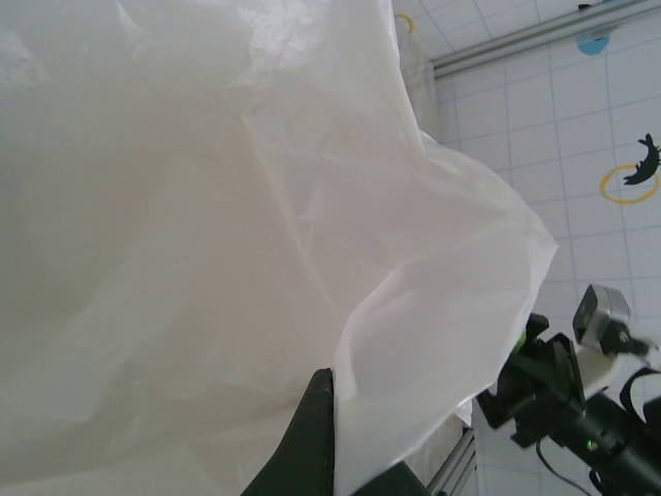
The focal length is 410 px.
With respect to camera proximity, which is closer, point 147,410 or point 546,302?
point 147,410

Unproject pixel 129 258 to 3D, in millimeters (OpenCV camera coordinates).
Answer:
(-112, 5, 225)

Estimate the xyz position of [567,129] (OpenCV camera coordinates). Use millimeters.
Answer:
(426, -215, 716)

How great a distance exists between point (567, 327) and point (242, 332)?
64.8cm

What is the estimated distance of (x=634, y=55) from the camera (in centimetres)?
66.6

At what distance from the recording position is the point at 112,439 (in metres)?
0.209

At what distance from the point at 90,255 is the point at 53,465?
99mm

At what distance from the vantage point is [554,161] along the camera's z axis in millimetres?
726

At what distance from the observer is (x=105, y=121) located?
214 millimetres

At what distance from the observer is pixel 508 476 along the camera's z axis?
30.22 inches

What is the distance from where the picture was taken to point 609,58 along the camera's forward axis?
0.682 m

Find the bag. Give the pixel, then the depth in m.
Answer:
(207, 207), 0.273 m

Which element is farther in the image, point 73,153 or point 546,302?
point 546,302

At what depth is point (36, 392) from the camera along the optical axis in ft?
0.597

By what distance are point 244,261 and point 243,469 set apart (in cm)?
13.9

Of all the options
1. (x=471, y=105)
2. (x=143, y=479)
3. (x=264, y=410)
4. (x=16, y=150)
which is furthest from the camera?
(x=471, y=105)

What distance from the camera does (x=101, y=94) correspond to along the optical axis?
21.1 cm

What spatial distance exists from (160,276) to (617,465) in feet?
1.237
